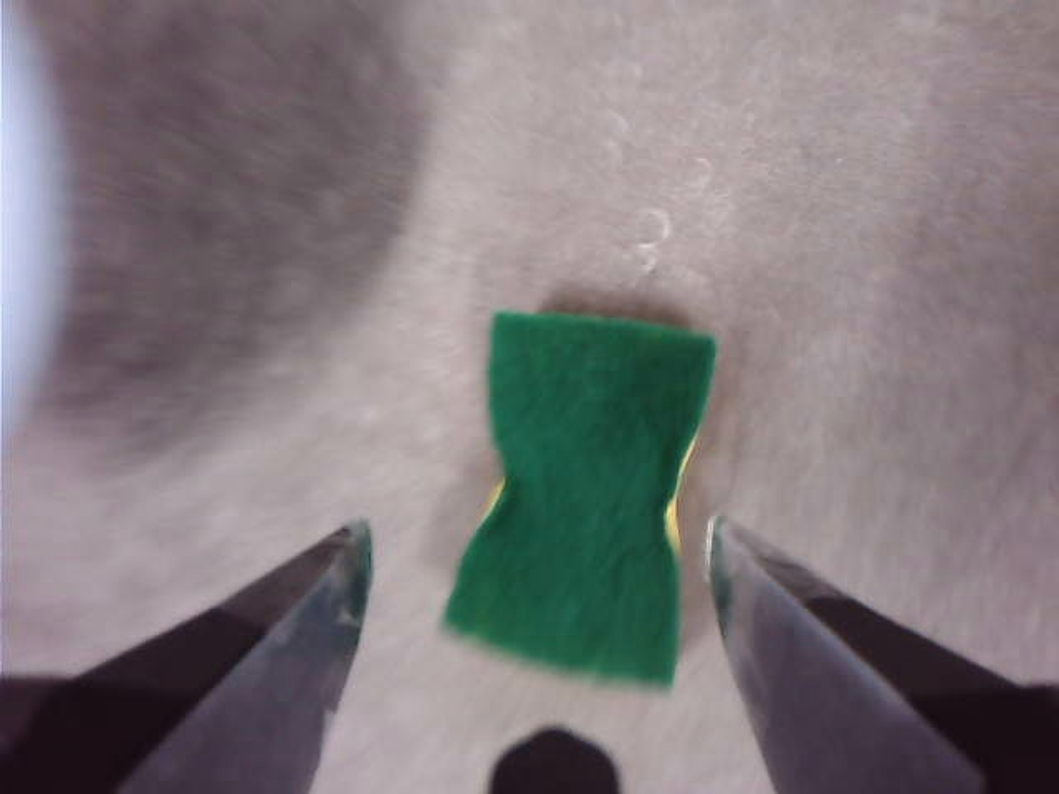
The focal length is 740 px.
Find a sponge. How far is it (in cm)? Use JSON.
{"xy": [568, 583], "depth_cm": 21.1}
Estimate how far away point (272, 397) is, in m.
0.269
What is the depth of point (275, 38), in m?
0.291
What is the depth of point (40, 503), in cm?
27.9
